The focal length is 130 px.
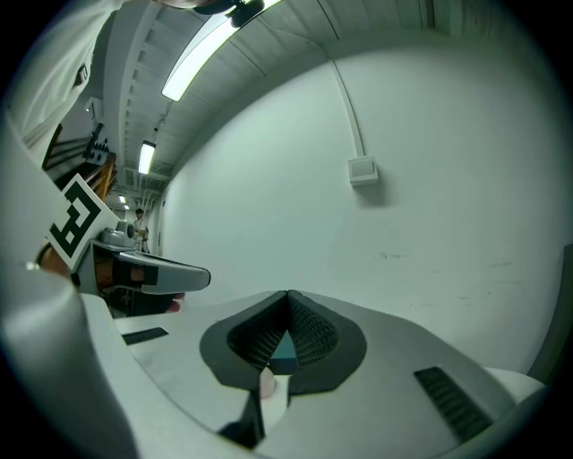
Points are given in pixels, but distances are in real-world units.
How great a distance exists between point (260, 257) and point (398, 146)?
71.3cm

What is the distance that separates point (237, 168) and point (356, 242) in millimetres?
807

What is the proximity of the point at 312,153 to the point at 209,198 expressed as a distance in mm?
897

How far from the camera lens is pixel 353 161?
385mm

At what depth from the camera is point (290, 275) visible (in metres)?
0.53

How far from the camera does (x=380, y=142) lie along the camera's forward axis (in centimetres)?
37.6

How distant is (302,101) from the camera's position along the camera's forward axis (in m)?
0.58

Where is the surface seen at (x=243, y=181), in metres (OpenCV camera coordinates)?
(-0.262, -0.273, 0.761)

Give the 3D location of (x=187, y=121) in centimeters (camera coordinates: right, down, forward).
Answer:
(-145.3, -154.6, 140.2)

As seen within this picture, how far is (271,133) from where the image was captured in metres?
0.68

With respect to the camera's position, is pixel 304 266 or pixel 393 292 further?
pixel 304 266

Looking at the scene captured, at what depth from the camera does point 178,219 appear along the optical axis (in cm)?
155.1

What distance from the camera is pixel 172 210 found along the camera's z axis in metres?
1.88

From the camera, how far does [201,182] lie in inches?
45.63

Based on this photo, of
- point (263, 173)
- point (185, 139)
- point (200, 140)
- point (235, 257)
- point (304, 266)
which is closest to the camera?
point (304, 266)

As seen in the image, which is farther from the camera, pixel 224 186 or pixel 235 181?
pixel 224 186

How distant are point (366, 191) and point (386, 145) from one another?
18.8 cm
